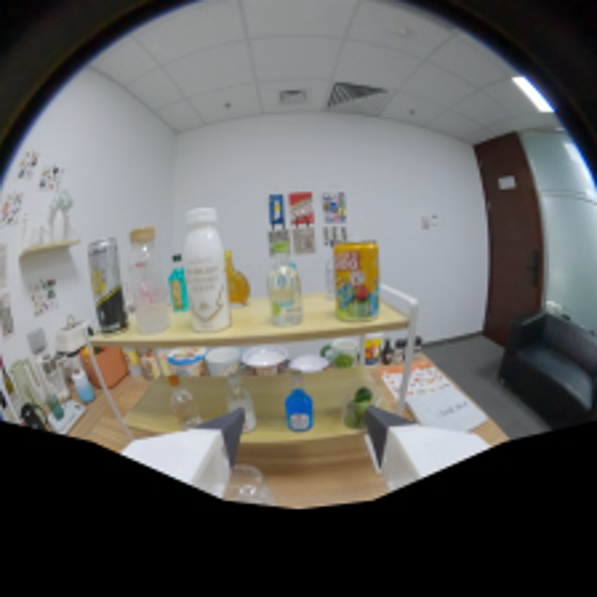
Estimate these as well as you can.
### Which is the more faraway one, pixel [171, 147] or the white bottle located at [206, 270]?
That's pixel [171, 147].

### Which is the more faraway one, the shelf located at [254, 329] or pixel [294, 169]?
That's pixel [294, 169].

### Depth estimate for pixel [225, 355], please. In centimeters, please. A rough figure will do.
Roughly 72 centimeters from the viewpoint.

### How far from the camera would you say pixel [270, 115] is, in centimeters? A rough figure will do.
Depth: 172 centimeters.

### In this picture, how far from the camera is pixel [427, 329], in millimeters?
It's 2279 millimeters away.

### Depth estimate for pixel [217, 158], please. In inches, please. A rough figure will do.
It's 71 inches away.

